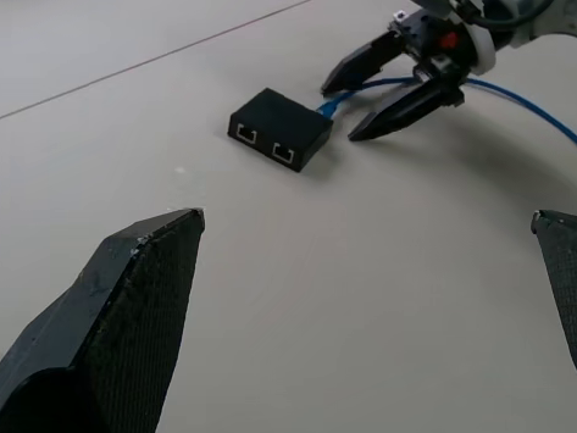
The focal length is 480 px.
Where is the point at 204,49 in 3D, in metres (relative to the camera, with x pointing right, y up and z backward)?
(-0.067, 0.134, -0.383)

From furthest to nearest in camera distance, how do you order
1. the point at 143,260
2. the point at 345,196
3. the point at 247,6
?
the point at 247,6, the point at 345,196, the point at 143,260

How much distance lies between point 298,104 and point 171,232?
26.0cm

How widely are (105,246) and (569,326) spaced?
0.272 ft

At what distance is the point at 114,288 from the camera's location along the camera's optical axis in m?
0.068

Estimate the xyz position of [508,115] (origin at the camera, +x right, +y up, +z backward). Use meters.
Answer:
(0.194, 0.089, -0.406)

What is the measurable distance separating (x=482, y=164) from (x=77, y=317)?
0.343 metres

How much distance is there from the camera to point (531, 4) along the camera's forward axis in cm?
31.4

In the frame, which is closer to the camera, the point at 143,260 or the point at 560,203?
the point at 143,260

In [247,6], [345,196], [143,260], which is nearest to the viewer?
[143,260]

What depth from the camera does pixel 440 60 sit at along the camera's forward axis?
1.057 ft

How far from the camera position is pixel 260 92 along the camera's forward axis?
0.331 meters

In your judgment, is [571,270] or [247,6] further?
[247,6]

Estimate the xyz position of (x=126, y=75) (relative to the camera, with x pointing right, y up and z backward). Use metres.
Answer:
(-0.114, 0.101, -0.343)

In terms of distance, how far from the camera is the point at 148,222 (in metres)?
0.092

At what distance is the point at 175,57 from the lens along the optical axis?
0.368m

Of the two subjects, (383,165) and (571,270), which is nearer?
(571,270)

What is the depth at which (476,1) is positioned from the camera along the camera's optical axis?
1.002ft

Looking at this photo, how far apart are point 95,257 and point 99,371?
0.019 m

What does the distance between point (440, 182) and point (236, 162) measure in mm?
143

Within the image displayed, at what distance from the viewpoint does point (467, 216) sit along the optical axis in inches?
12.42

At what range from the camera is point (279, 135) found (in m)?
0.307
